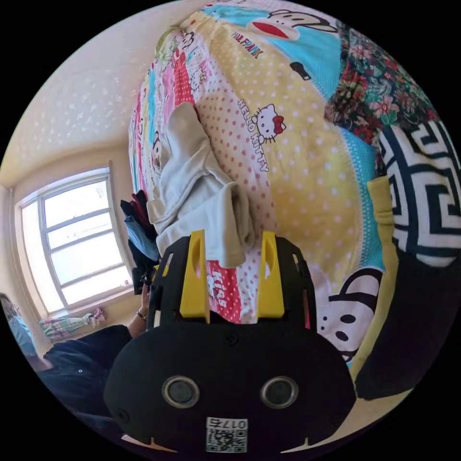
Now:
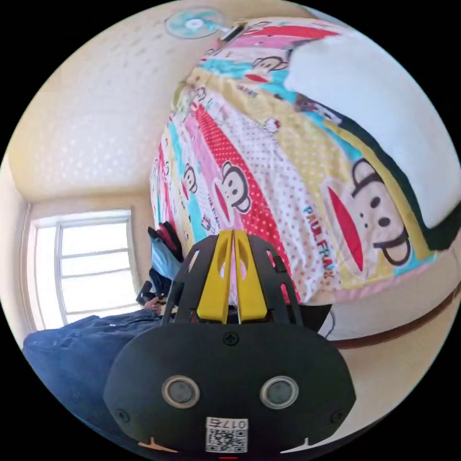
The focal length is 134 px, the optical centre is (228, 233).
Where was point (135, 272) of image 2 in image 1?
[118, 233]
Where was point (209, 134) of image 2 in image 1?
[179, 100]
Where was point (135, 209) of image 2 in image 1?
[114, 164]
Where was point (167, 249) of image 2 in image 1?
[140, 229]
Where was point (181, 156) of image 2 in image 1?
[153, 116]
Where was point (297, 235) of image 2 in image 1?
[256, 293]
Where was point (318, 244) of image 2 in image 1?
hidden
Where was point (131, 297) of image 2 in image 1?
[117, 258]
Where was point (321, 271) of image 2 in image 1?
hidden
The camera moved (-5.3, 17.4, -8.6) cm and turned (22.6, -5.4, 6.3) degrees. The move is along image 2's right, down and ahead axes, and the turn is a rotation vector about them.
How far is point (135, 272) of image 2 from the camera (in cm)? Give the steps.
Same point in image 1: (118, 233)
Lens distortion: too large to triangulate
Depth by eye ≈ 141.0 cm
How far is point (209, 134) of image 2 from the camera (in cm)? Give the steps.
Same point in image 1: (179, 100)
Lens distortion: too large to triangulate
Depth by eye ≈ 43.7 cm
